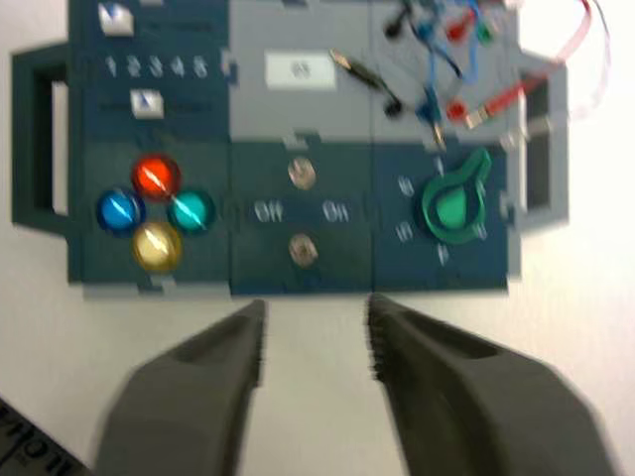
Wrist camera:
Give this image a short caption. Control board with buttons, switches and wires
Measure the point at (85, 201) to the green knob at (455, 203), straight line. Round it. Approximately 25 centimeters
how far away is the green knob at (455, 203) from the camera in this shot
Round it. Approximately 29 centimeters
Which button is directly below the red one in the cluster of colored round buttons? The yellow button is below the red one.
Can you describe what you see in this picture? A dark panel board with side handles sits on a pale surface, fitted with sliders, colored round buttons, toggle switches, a green dial and colored wires, with two dark gripper fingers in front of it.
